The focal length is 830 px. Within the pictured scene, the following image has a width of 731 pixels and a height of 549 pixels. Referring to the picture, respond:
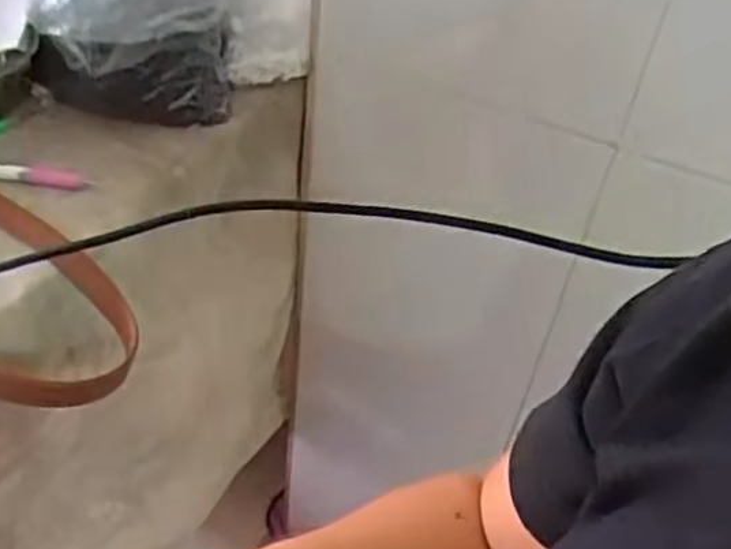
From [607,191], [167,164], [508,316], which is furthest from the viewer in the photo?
[508,316]

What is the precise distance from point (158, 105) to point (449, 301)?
30.2 cm

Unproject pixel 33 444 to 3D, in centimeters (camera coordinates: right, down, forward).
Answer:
(-22.4, 11.4, 53.2)

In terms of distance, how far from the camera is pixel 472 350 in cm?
81.3

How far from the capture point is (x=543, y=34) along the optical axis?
1.887 feet

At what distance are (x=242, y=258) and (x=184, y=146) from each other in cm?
11.9

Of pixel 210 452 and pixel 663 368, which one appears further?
pixel 210 452

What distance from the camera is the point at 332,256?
795 mm

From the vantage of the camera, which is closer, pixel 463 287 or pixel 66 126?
pixel 66 126

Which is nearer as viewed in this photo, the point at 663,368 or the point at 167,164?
the point at 663,368

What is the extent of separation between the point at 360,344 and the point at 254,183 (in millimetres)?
242

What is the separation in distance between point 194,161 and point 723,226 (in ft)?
1.489

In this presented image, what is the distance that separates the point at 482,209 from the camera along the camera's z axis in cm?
69.9

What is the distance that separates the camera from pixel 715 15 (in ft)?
2.059

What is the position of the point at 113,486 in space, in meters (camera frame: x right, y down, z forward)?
(-0.199, 0.167, 0.626)

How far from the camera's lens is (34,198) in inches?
22.12

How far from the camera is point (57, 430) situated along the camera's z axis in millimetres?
547

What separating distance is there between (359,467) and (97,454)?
468 millimetres

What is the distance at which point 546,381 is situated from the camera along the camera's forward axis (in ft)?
2.962

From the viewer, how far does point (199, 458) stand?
0.767m

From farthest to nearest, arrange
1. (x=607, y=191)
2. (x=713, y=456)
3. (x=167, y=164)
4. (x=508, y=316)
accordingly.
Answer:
(x=508, y=316)
(x=607, y=191)
(x=167, y=164)
(x=713, y=456)

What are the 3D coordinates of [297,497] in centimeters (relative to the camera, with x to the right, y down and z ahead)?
(-9.2, 30.2, 109.8)

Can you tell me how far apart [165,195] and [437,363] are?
34.2 centimetres
